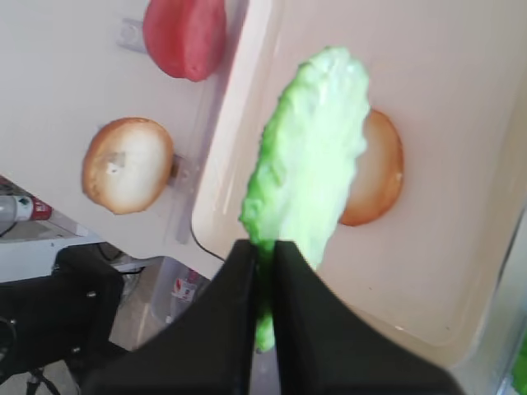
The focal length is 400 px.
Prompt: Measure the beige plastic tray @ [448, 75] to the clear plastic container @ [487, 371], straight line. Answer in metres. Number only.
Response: 0.22

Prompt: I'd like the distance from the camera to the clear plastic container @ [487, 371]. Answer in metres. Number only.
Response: 0.29

